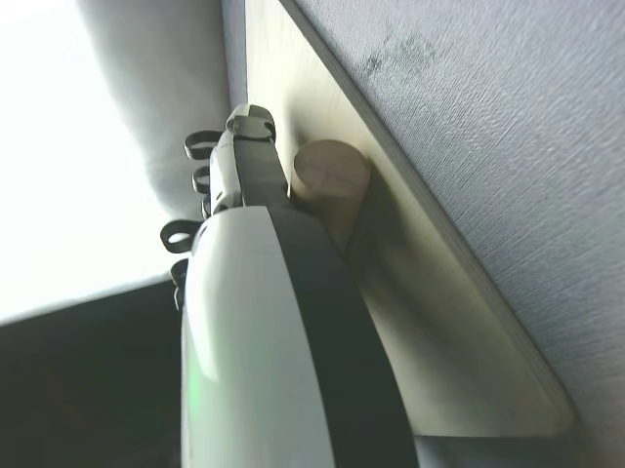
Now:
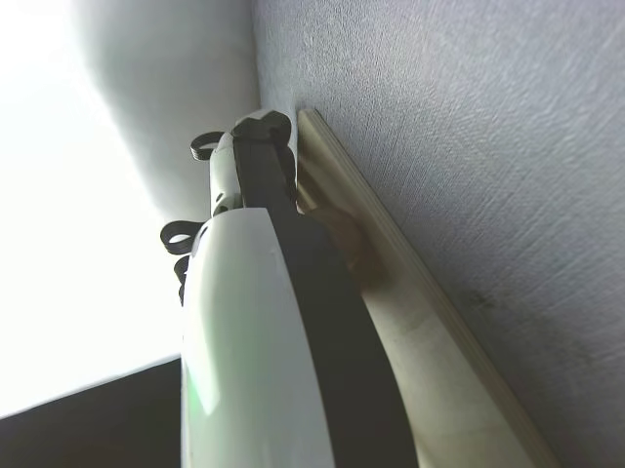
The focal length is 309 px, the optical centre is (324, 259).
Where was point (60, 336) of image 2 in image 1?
[12, 248]
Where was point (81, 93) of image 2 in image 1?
out of view
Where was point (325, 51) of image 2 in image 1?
out of view
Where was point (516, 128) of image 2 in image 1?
out of view
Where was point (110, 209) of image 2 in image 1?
[66, 95]
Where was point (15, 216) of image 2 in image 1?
out of view
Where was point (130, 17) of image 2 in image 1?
out of view
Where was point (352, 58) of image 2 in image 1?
out of view
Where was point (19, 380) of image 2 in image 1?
out of view
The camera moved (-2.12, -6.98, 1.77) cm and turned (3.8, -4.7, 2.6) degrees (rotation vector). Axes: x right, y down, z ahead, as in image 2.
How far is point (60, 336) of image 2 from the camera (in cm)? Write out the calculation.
Match in image 1: (12, 248)
Lens distortion: too large to triangulate
Depth by eye ≈ 37.9 cm
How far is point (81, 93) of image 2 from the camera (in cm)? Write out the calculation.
Match in image 1: out of view, so can't triangulate
Depth by eye ≈ 18.6 cm
